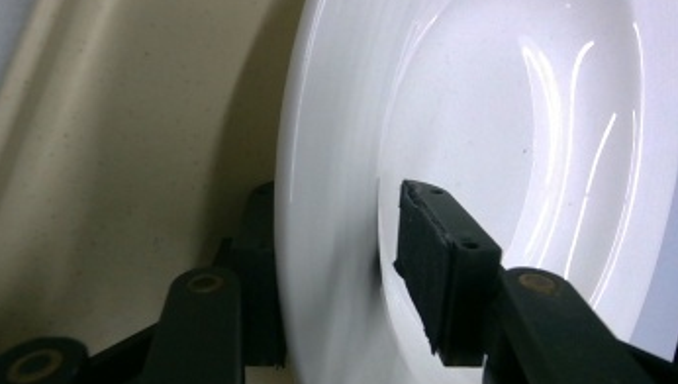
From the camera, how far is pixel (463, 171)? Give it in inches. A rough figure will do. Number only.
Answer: 6
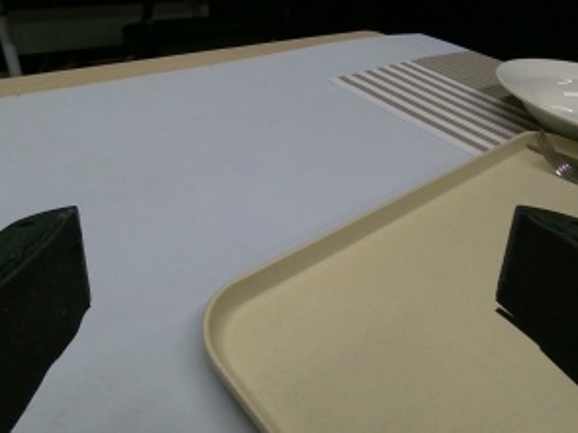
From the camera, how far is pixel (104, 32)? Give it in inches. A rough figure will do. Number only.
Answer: 58
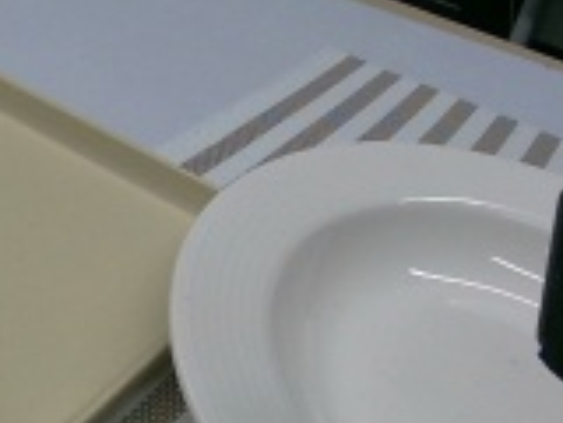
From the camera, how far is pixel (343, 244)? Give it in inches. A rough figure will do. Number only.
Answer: 10
